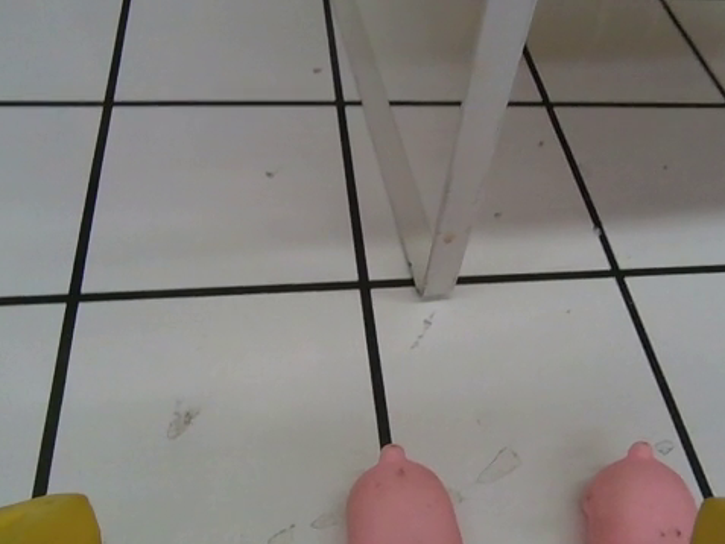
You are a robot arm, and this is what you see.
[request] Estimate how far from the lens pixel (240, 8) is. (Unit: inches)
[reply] About 12.4 inches.
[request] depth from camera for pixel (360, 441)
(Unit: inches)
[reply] Roughly 7.2 inches.
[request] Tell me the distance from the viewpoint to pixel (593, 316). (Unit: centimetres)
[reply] Pixel (593, 316) sits about 21.8 centimetres away.
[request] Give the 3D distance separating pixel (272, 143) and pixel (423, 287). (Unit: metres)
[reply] Around 0.096 metres.
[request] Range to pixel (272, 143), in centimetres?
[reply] That's 25.9 centimetres.
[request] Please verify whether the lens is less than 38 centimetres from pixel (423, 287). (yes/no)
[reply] yes
